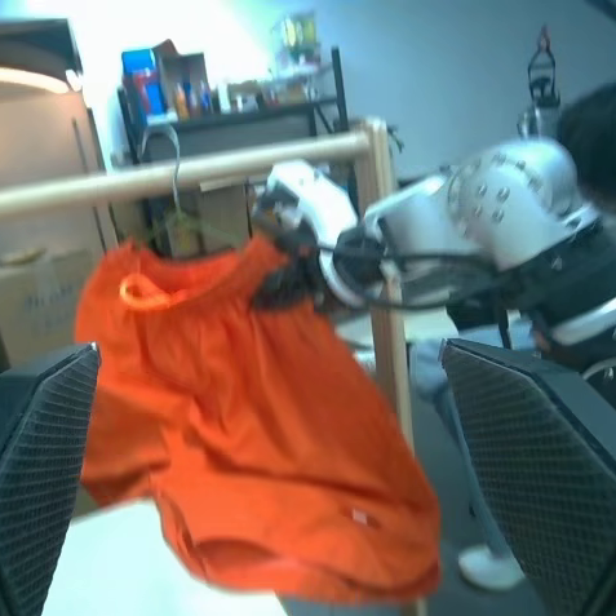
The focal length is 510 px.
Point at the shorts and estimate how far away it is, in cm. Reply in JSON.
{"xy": [252, 425], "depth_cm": 45.7}
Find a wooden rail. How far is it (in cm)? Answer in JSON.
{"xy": [78, 194], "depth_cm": 47.3}
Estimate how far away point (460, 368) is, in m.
0.099
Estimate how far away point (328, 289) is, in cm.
39.2
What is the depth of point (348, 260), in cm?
36.4
